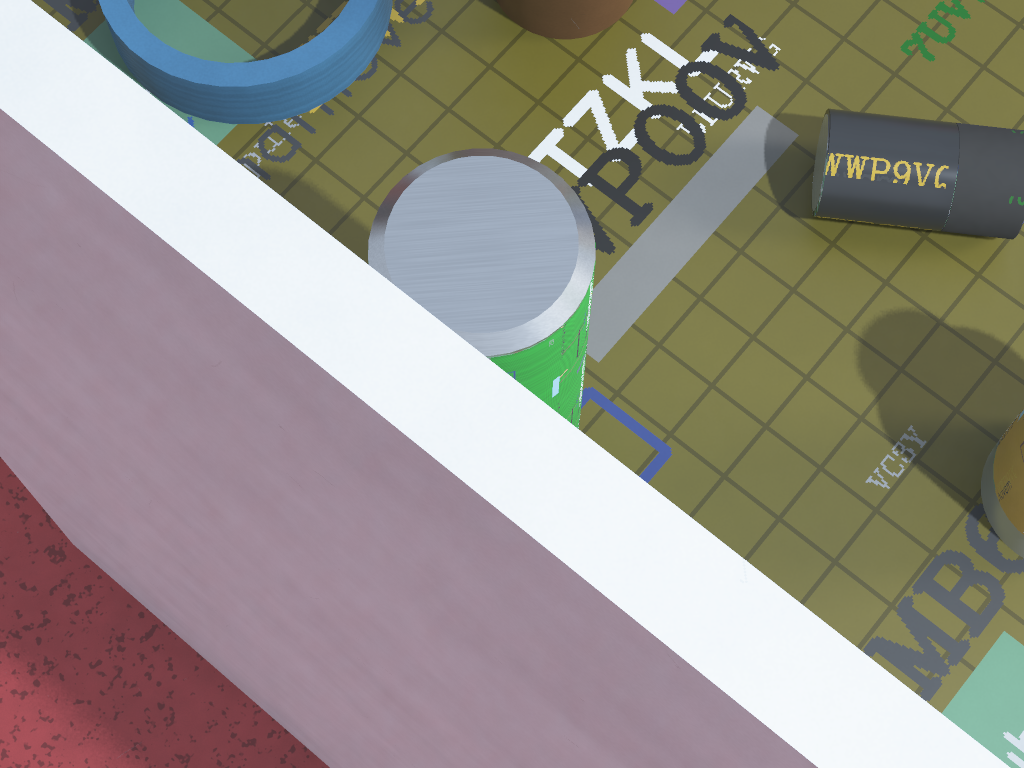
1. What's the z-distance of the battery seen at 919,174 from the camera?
Approx. 0.550 metres.
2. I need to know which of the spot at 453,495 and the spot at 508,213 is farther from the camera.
The spot at 508,213.
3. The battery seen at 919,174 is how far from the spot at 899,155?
Approx. 0.008 metres.
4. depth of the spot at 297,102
Approx. 0.585 metres.
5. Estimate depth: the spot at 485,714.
Approx. 0.523 metres.
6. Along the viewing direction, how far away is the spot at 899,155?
Approx. 0.551 metres.
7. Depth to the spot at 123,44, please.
Approx. 0.577 metres.
